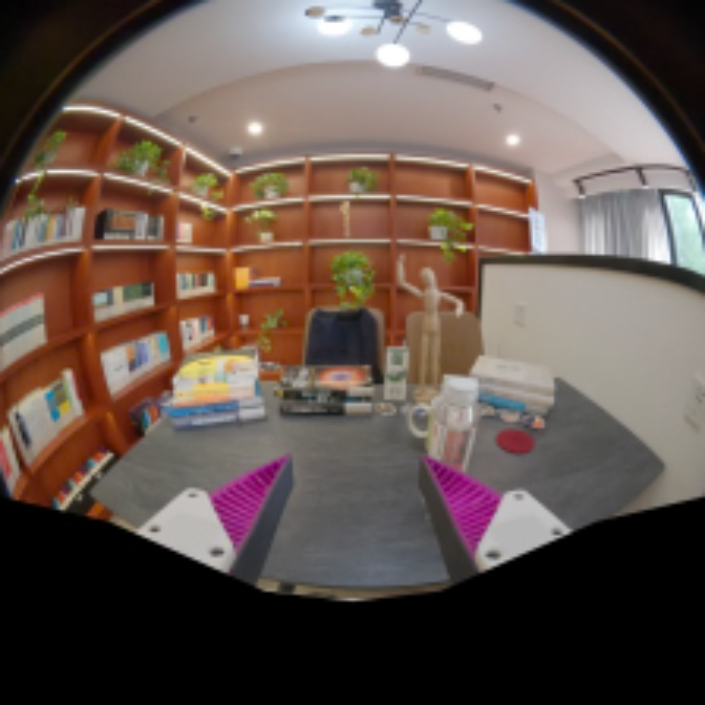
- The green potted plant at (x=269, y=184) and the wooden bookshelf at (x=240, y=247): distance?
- Straight-line distance, the green potted plant at (x=269, y=184) to the wooden bookshelf at (x=240, y=247): 69.5cm.
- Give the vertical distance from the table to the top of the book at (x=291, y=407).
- Measured up from the table, the highest point of the book at (x=291, y=407) is at 2.7cm.
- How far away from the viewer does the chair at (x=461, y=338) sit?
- From the look of it, the chair at (x=461, y=338) is 125.3cm from the camera.
